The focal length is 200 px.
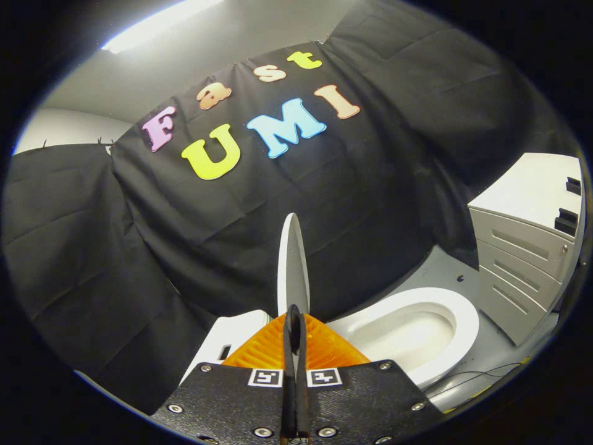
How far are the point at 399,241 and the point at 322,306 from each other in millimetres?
660

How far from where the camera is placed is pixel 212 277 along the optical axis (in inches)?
40.15

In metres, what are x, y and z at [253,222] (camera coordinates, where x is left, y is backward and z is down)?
(0.222, -1.029, 0.001)

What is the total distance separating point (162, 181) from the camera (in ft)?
3.153

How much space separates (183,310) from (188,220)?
590 millimetres

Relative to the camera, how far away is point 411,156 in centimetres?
103.6

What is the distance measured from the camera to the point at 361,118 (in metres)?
1.036

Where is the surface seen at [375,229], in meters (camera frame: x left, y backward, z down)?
(-0.459, -1.109, 0.044)

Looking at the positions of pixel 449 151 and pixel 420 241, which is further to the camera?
pixel 420 241

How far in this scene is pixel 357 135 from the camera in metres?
1.044

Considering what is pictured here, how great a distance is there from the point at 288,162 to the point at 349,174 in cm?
34.4

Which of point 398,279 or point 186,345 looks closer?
point 186,345

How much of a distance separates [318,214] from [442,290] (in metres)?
0.759

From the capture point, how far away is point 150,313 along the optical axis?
721mm

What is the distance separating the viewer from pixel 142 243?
940 mm

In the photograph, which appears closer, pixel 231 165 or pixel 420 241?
pixel 231 165

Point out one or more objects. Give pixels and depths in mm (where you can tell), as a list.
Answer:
- toilet (417, 327): 354 mm
- drawer cabinet (522, 247)

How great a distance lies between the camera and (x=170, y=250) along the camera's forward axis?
3.221 feet
